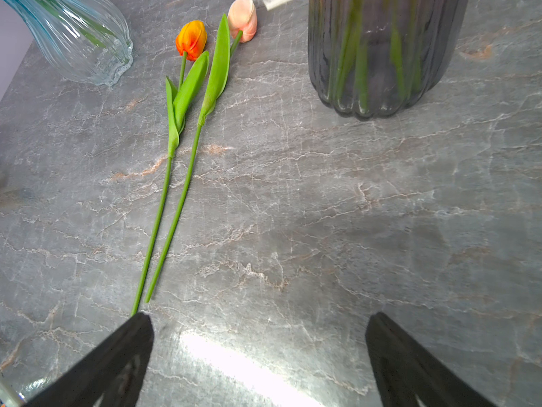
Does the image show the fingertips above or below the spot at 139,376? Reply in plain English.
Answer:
In the image, the fingertips are above the spot at 139,376.
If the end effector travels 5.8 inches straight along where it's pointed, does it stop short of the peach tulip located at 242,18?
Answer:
Yes
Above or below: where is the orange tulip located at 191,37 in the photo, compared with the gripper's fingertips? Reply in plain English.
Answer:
In the photo, the orange tulip located at 191,37 is above the gripper's fingertips.
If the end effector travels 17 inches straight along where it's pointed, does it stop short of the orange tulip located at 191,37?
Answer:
No
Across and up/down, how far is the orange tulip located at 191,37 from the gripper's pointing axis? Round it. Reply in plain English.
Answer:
The sideways and vertical offset from the gripper's axis to the orange tulip located at 191,37 is 3 inches to the left and 5 inches up.
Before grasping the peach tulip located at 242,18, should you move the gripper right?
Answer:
No
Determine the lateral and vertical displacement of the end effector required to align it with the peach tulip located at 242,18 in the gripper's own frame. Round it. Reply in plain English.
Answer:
The sideways and vertical offset from the gripper's axis to the peach tulip located at 242,18 is 1 inch to the left and 6 inches up.
